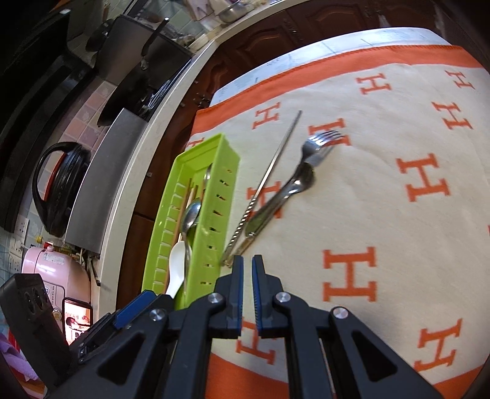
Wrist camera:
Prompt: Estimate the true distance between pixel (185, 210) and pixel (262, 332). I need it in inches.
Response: 9.0 inches

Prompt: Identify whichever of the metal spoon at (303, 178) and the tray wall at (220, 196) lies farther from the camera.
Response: the tray wall

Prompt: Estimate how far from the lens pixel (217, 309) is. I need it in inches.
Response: 2.8 inches

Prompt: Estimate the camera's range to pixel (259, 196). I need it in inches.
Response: 8.4 inches

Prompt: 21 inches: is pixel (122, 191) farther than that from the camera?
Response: no

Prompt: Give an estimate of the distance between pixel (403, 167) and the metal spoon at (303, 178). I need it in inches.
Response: 4.0 inches

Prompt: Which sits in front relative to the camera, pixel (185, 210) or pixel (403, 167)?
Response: pixel (403, 167)

